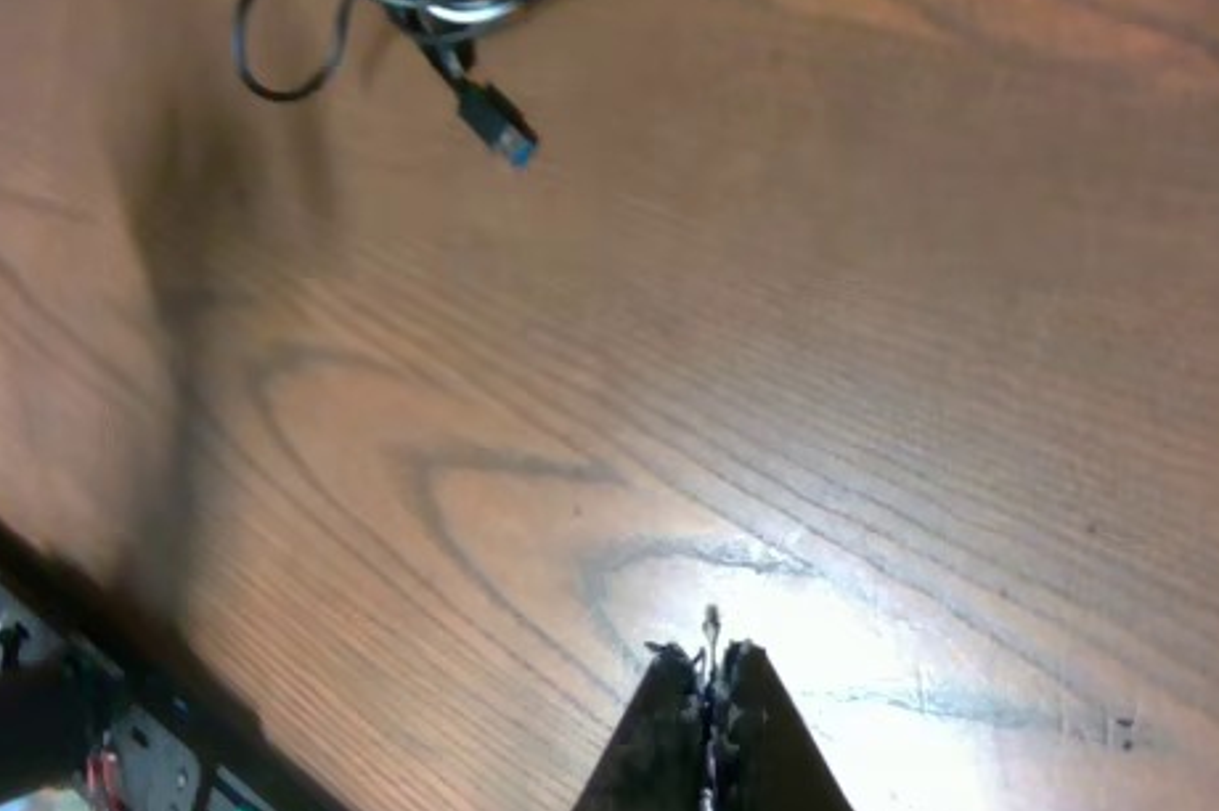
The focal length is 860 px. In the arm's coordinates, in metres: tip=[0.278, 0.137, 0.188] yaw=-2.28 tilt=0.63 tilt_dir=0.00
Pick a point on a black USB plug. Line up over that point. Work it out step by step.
Black USB plug: at (488, 109)
Where the gripper would land: (956, 543)
Gap right in the image ≈ -0.181 m
Gap up in the image ≈ 0.165 m
Image right, in the arm's axes = (cos(yaw), sin(yaw)) = (cos(-2.28), sin(-2.28)) = (-0.651, -0.759)
Image up, in the arm's axes = (-sin(yaw), cos(yaw)) = (0.759, -0.651)
Move = gap right · image right + gap up · image up = -0.181 · (-0.651, -0.759) + 0.165 · (0.759, -0.651) = (0.243, 0.030) m
Goal = tip + move = (0.278, 0.137) + (0.243, 0.030) = (0.521, 0.167) m
Length of the move = √(0.243² + 0.030²) = 0.245 m
Lined up already (within 0.02 m)? 0.245 ≥ 0.02, so no
